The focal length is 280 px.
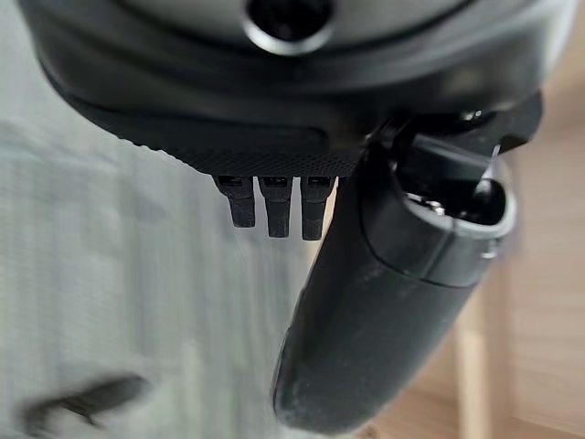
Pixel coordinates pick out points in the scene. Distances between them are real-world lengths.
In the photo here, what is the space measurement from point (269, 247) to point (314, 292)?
602 mm

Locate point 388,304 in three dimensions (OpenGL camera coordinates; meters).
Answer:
(0.019, -0.017, -0.064)

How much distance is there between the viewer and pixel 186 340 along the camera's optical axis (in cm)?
53.1

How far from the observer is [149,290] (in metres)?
0.501

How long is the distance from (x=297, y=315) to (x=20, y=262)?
1.695 feet

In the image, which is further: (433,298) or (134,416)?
(134,416)

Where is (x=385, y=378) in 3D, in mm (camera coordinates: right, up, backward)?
(22, -42, -78)

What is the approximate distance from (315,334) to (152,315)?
0.523 metres

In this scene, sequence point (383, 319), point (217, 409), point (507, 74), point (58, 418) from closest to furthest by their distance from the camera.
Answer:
point (507, 74)
point (383, 319)
point (58, 418)
point (217, 409)

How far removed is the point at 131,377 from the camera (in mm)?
470

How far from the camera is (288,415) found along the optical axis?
0.097m

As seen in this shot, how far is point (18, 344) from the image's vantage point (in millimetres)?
387

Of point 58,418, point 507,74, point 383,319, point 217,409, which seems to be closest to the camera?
point 507,74

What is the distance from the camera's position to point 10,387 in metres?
0.377

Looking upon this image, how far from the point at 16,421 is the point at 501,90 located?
24.75 inches

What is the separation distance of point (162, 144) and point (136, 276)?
51.2 centimetres

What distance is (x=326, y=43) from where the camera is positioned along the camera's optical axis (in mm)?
42

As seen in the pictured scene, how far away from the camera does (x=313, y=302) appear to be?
75 millimetres

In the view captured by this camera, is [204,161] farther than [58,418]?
No

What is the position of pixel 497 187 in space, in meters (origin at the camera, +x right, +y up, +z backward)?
(0.041, 0.009, -0.059)

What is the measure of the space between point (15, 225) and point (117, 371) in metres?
0.273

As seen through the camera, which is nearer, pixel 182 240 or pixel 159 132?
pixel 159 132

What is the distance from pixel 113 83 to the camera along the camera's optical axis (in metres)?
0.049
